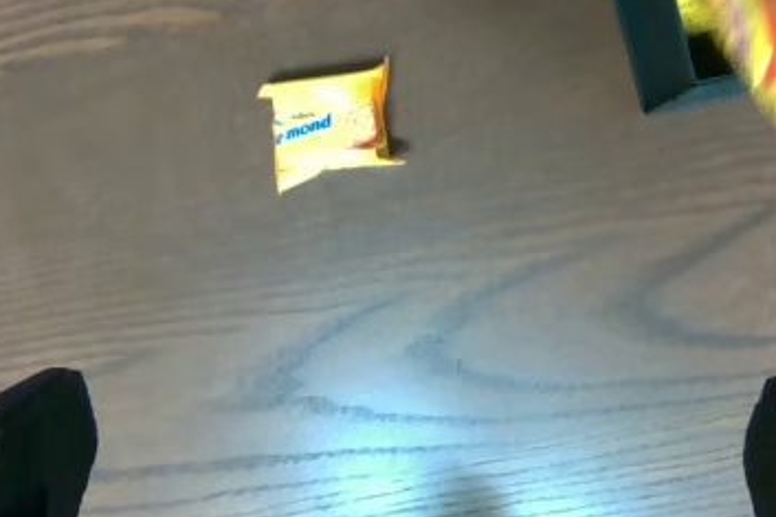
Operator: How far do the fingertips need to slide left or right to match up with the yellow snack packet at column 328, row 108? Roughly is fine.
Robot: 5 cm to the left
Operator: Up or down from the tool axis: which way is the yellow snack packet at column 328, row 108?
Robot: down
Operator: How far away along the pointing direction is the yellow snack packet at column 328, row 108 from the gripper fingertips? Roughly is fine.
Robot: 28 cm
